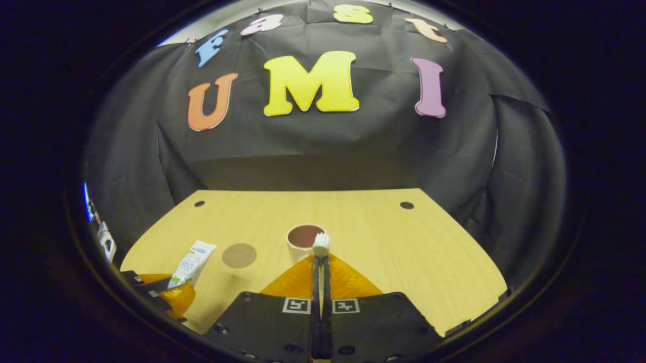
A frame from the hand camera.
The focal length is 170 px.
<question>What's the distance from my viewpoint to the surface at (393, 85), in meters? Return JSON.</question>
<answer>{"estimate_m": 0.416}</answer>
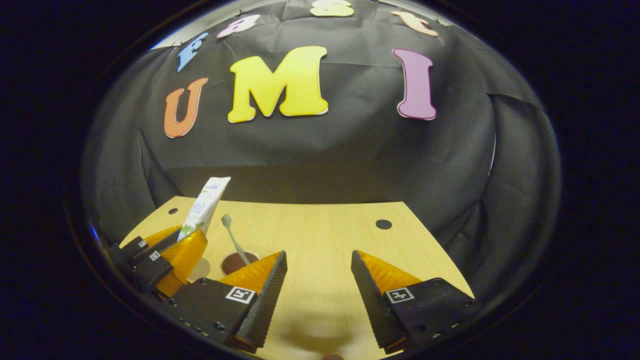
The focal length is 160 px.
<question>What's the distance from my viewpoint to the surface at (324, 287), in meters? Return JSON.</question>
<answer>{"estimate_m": 0.276}</answer>
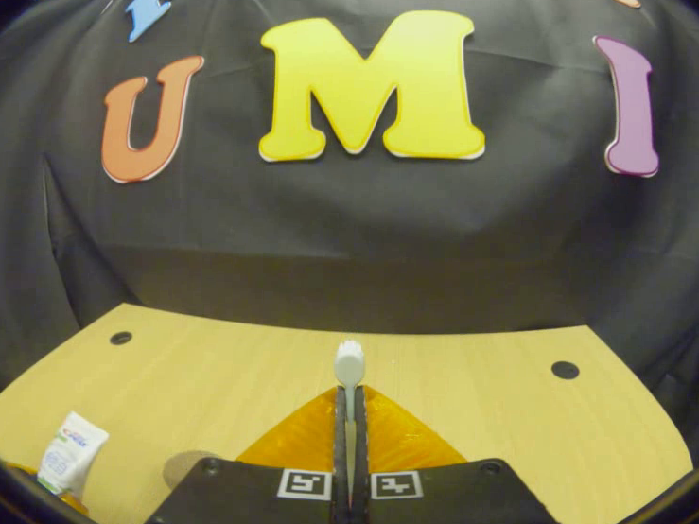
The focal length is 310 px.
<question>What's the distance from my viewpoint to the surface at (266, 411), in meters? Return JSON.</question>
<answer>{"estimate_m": 0.352}</answer>
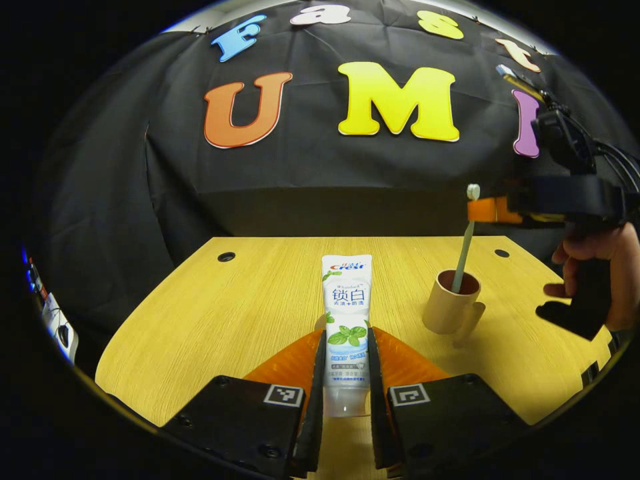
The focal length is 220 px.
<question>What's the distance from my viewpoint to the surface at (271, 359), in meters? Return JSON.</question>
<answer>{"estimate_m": 0.099}</answer>
